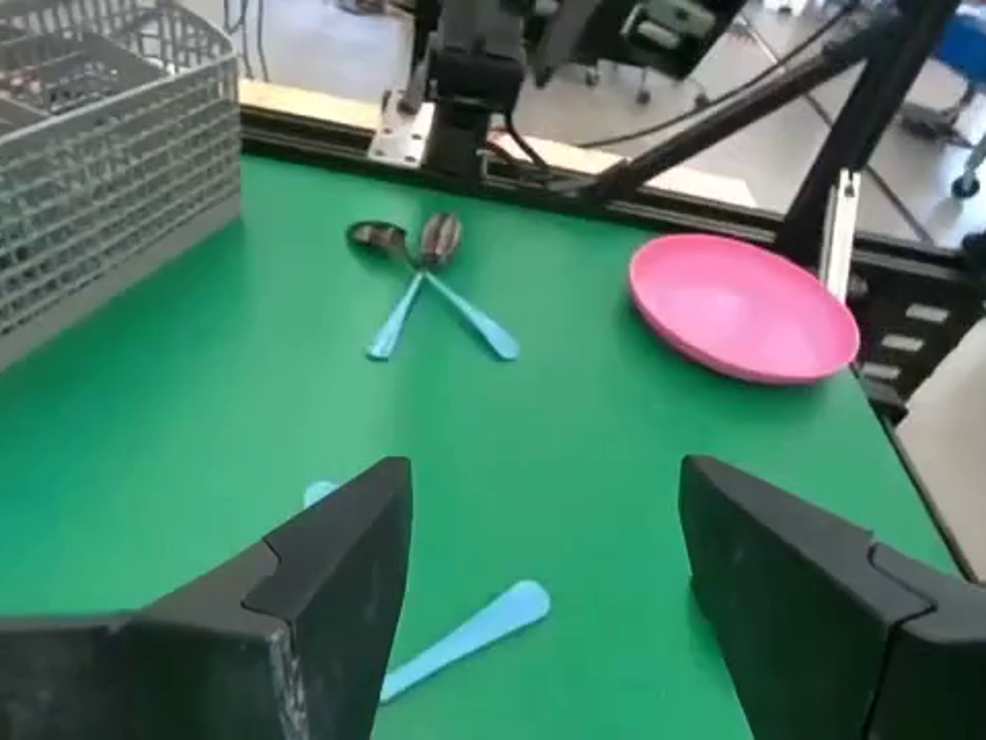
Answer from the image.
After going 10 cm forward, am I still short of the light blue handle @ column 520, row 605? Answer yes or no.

yes

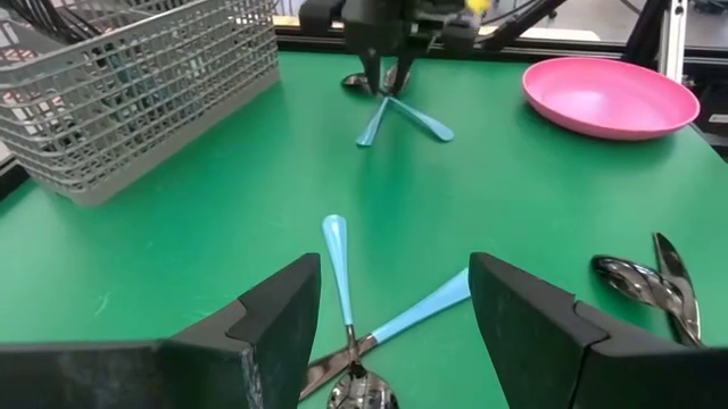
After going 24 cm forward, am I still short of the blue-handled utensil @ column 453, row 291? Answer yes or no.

no

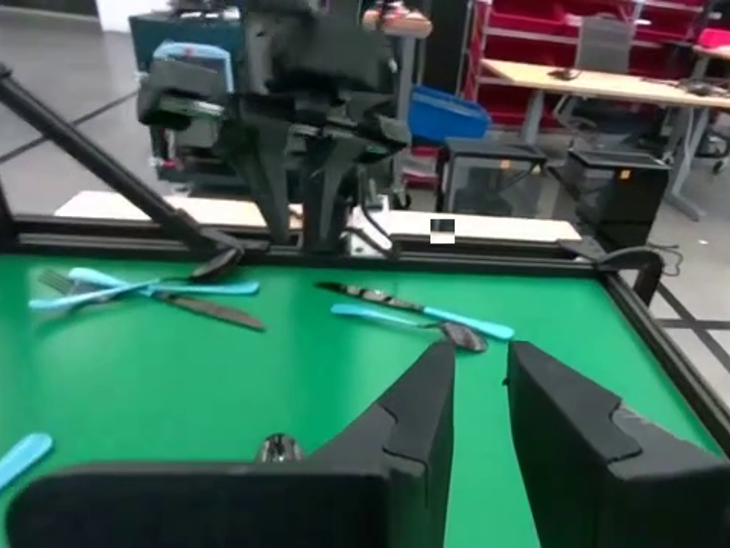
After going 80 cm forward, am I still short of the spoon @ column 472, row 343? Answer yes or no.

no

